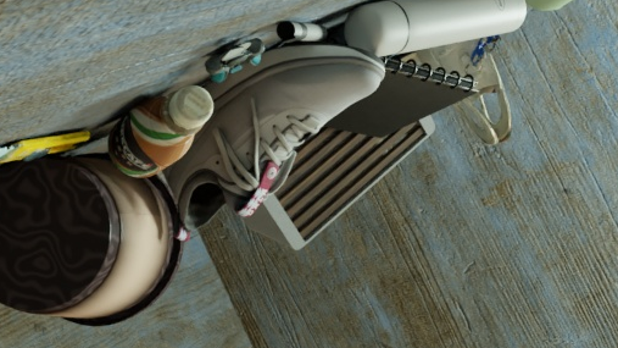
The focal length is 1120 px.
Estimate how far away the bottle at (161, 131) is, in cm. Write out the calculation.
Opposite edges: (115, 164), (209, 93)
Physical size ≈ 10.1 cm
Apparent size = √((209 - 115)² + (164 - 93)²) = 118 px
Distance from the camera = focal length × physical size / apparent size = 1120 × 10.1 / 118 = 95.9 cm
